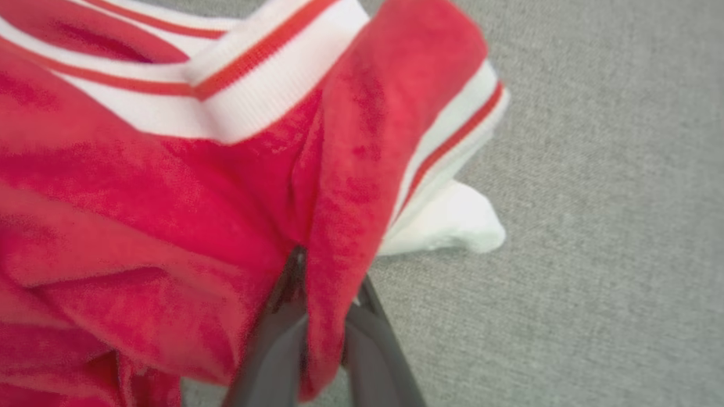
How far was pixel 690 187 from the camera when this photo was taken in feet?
0.529

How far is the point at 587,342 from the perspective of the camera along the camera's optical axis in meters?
0.132

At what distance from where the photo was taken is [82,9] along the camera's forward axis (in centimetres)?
11.5

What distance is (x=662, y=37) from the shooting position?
7.26 inches

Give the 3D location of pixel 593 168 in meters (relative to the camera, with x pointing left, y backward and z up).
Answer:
(-0.084, -0.152, 0.013)

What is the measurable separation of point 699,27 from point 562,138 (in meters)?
0.108

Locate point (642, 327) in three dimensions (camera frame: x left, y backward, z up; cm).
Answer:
(-9.4, -13.8, -4.2)

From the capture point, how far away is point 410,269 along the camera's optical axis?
0.407 ft

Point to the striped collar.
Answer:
[246,88]

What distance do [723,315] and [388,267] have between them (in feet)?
0.411

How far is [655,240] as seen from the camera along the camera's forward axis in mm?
150

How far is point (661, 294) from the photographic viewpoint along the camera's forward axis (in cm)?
14.4

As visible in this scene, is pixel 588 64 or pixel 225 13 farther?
pixel 588 64

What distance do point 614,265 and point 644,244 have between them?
0.016 metres

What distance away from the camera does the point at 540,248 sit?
137 millimetres

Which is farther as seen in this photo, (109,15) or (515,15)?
(515,15)

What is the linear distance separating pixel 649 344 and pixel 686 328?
18 millimetres

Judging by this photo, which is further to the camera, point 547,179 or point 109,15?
point 547,179
